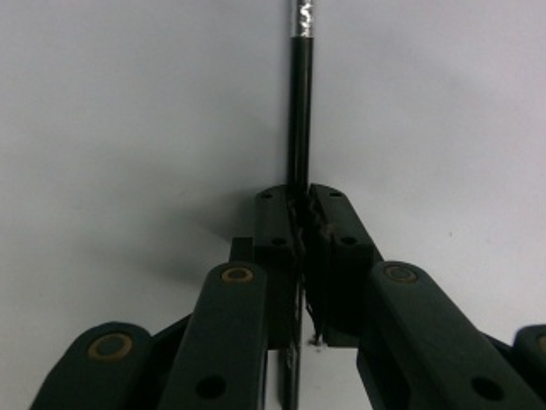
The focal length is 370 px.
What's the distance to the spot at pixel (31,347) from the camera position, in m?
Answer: Looks like 0.102 m.
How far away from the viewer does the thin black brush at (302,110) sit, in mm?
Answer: Estimated at 100 mm.
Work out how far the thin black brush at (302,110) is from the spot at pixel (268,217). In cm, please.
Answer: The distance is about 3.5 cm.
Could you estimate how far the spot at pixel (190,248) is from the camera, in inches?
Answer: 4.1 in from the camera.
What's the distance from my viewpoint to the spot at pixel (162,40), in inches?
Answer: Looks like 3.6 in.
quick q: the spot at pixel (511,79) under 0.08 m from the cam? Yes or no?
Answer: No
